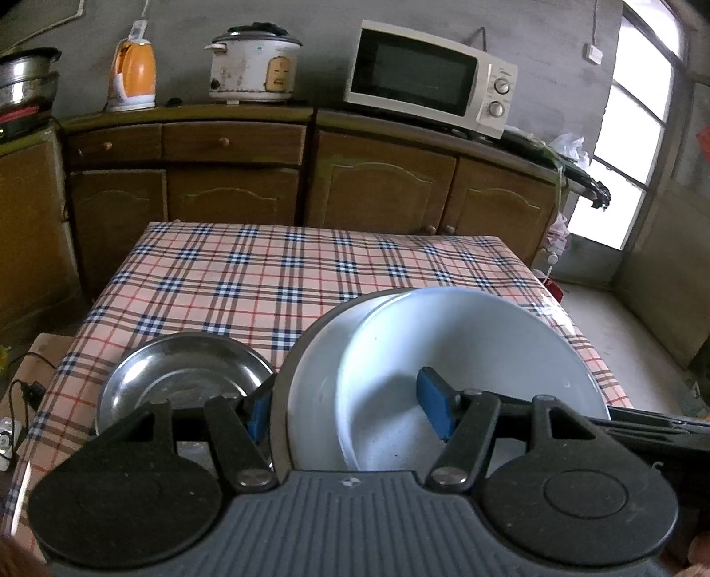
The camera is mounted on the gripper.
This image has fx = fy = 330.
**How far does the surface at (x=555, y=268) lie from the point of view of this shot?
(a) 42 cm
(b) 87 cm
(c) 179 cm**
c

**The surface at (x=495, y=327) vs the surface at (x=156, y=355): is the first one farther from the camera?
(a) No
(b) Yes**
a

**Range to the surface at (x=384, y=403)?
(a) 7 cm
(b) 14 cm**
b

**Find the distance between the surface at (x=618, y=267) and the camera.
(a) 183 cm
(b) 323 cm**
a

**Does the camera see the surface at (x=572, y=66) from a shorter distance than the surface at (x=502, y=278)?
(a) No
(b) Yes**
a

**Find the real distance, not the image one, between the surface at (x=384, y=403) and the surface at (x=572, y=66).
(a) 78 cm
(b) 170 cm**
b

